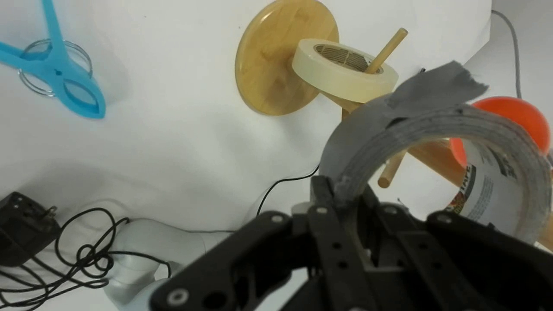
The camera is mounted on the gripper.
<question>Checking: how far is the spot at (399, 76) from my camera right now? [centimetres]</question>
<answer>61.2 centimeters</answer>
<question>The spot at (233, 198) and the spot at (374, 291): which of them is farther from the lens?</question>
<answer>the spot at (233, 198)</answer>
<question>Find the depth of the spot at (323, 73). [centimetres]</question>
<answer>31.8 centimeters</answer>
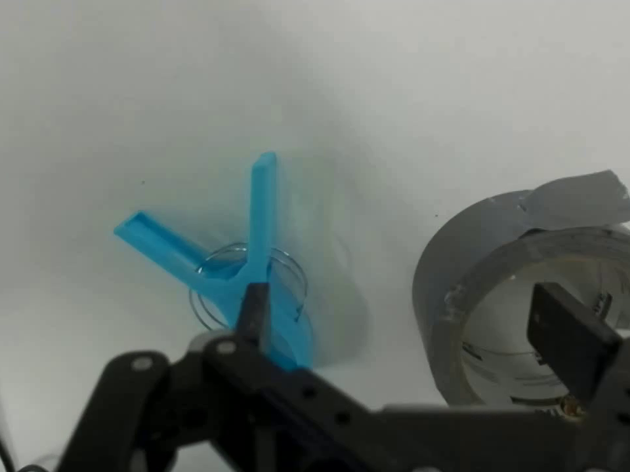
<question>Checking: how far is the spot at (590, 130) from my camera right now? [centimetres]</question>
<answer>20.9 centimeters</answer>
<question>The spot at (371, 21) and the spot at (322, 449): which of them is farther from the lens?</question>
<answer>the spot at (371, 21)</answer>
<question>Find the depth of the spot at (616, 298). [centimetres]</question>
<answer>22.3 centimeters</answer>
